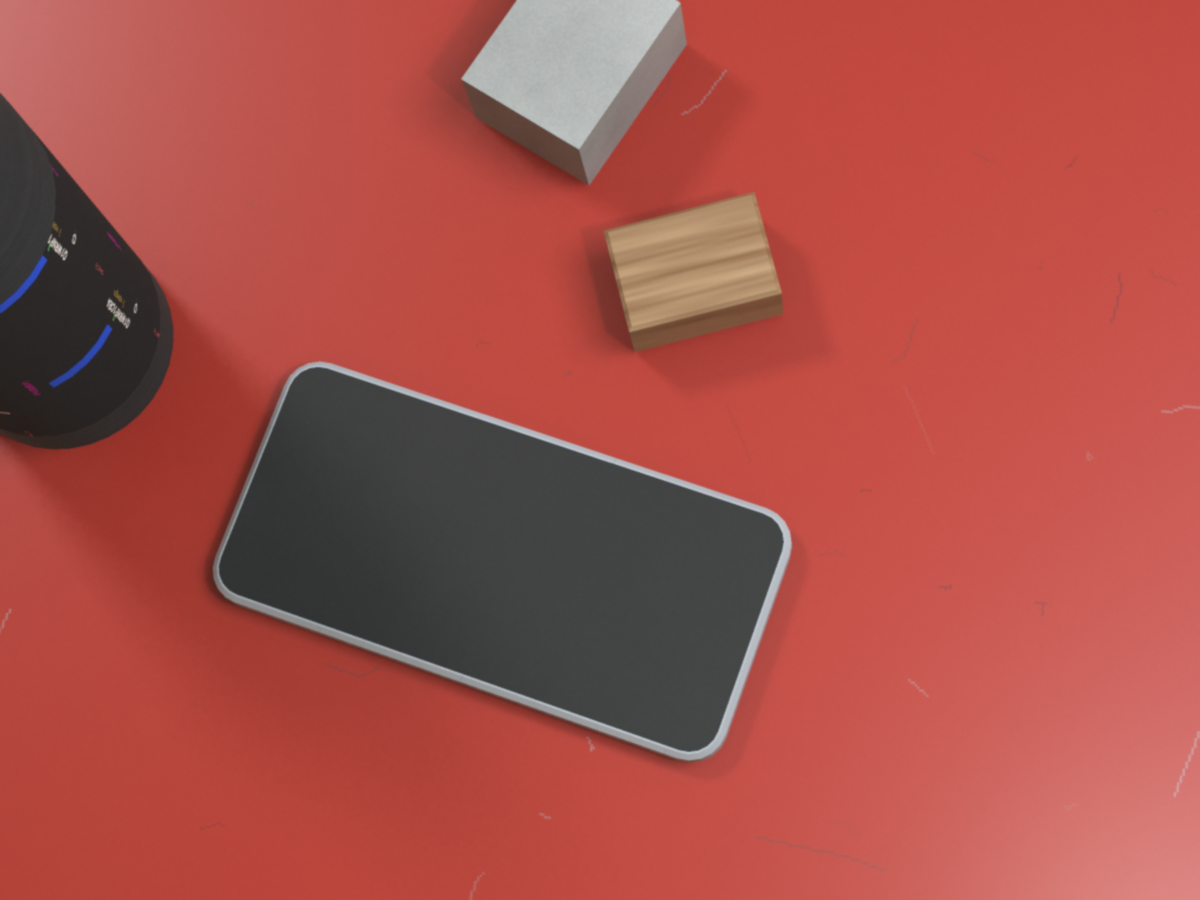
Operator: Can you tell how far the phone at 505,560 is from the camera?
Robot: Somewhere near 0.704 m.
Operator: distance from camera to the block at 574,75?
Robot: Roughly 0.716 m from the viewpoint.
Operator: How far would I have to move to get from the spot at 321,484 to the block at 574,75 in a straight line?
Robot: Around 0.134 m, point to point.
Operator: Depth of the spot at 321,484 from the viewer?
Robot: Around 0.714 m.
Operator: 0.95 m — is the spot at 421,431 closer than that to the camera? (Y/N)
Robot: Y
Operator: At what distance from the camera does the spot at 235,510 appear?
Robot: 0.716 m from the camera.
